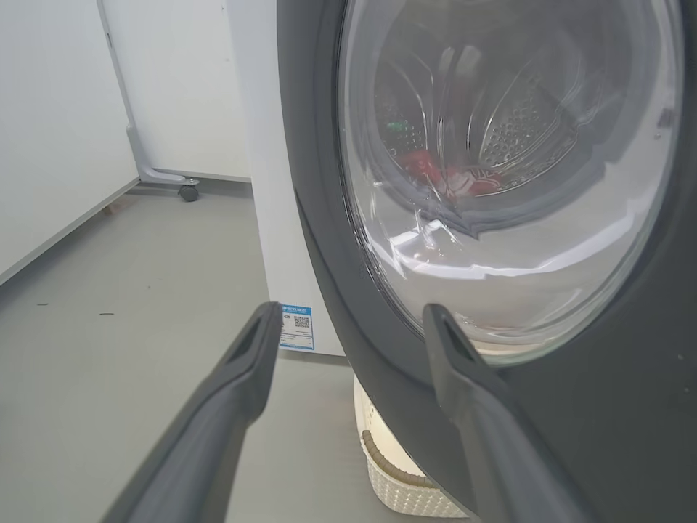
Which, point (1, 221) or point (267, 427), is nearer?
point (267, 427)

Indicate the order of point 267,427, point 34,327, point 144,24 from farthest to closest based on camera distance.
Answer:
1. point 144,24
2. point 34,327
3. point 267,427

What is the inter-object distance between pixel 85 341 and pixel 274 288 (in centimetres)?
40.4

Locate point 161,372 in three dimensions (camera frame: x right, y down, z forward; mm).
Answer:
(-309, 184, 598)

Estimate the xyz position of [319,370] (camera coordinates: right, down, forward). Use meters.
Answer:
(-0.047, 0.184, 0.602)

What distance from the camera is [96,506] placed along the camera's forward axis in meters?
0.435

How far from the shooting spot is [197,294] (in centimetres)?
75.9

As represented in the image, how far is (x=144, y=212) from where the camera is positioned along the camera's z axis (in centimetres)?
104.4

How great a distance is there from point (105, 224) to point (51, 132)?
0.269m

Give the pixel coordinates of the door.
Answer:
(693, 363)

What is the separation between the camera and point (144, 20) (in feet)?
2.758

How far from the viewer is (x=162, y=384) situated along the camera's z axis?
1.901ft

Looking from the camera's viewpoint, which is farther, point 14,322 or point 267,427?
point 14,322

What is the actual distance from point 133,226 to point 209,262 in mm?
303

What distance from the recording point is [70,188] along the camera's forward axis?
0.872 metres

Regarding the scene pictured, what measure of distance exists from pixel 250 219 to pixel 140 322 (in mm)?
424

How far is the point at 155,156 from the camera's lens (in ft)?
3.489

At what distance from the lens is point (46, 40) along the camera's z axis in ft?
2.430
